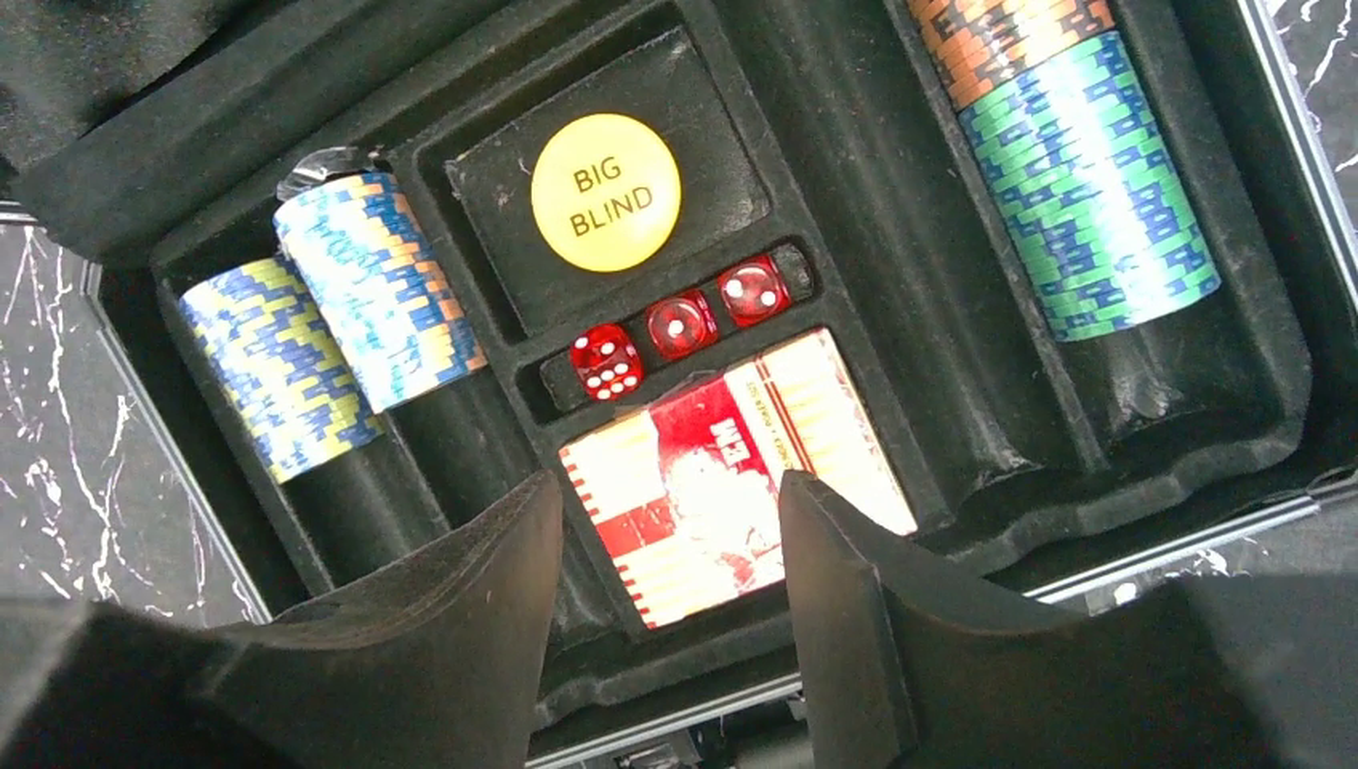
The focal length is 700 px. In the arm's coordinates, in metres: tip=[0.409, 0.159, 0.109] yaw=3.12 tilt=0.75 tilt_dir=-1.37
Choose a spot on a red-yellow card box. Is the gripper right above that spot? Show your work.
Red-yellow card box: pixel (729, 473)
Going straight down, the gripper lands at: (711, 426)
Error right in the image ≈ 0.005 m
Error up in the image ≈ -0.014 m
Image right, in the arm's axes = (cos(yaw), sin(yaw)) = (cos(3.12), sin(3.12)) = (-1.000, 0.022)
Image up, in the arm's axes = (-sin(yaw), cos(yaw)) = (-0.022, -1.000)
Move = error right * image right + error up * image up = 0.005 * (-1.000, 0.022) + (-0.014) * (-0.022, -1.000) = (-0.005, 0.014) m
New position = tip + move = (0.409, 0.159) + (-0.005, 0.014) = (0.404, 0.173) m
Length of the move = sqrt((-0.005)^2 + 0.014^2) = 0.015 m
Lined up (within 0.02 m)? 0.015 < 0.02, so yes
